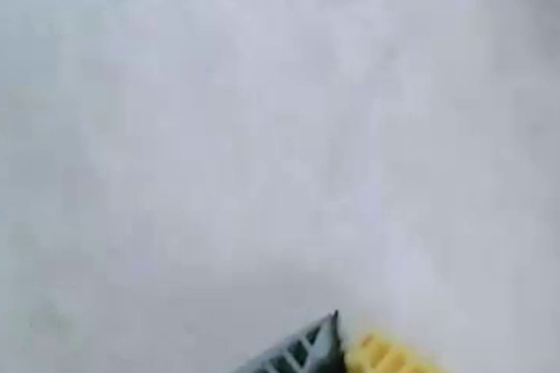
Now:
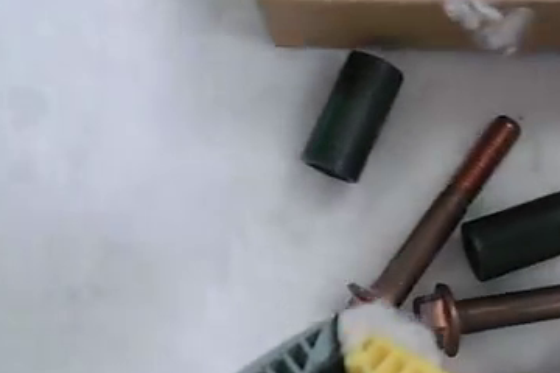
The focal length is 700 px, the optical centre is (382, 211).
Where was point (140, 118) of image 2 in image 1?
[474, 22]
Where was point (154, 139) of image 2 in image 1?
[488, 48]
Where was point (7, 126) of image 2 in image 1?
[314, 8]
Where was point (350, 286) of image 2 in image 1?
out of view
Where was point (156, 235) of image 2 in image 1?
[471, 167]
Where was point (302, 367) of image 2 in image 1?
on the gripper
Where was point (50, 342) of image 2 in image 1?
[318, 275]
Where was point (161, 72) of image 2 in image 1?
out of view
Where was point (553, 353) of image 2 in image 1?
out of view
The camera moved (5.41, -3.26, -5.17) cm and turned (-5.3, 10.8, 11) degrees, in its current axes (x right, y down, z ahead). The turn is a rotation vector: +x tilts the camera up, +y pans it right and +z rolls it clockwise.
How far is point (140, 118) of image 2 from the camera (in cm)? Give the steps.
Match in image 1: (474, 22)
Lens distortion: small
Without the rotation = (474, 22) rotated by (5.3, -10.8, -11) degrees = (298, -51)
Parallax in y = -51 - 118 = -169 px
Pixels from centre = -51 - 211 = -262 px
Depth = (focal length × move down - pixels from centre × move ahead) / parallax = (700 × (-3.26) - (-262) × (-5.17)) / (-169) = (-2282 - 1354.54) / (-169) = -3636.54 / (-169) = 21.5 cm
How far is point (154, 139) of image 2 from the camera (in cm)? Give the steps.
Match in image 1: (488, 48)
Lens distortion: small
Without the rotation = (488, 48) rotated by (5.3, -10.8, -11) degrees = (317, -25)
Parallax in y = -25 - 139 = -164 px
Pixels from centre = -25 - 211 = -236 px
Depth = (focal length × move down - pixels from centre × move ahead) / parallax = (700 × (-3.26) - (-236) × (-5.17)) / (-164) = (-2282 - 1220.12) / (-164) = -3502.12 / (-164) = 21.4 cm
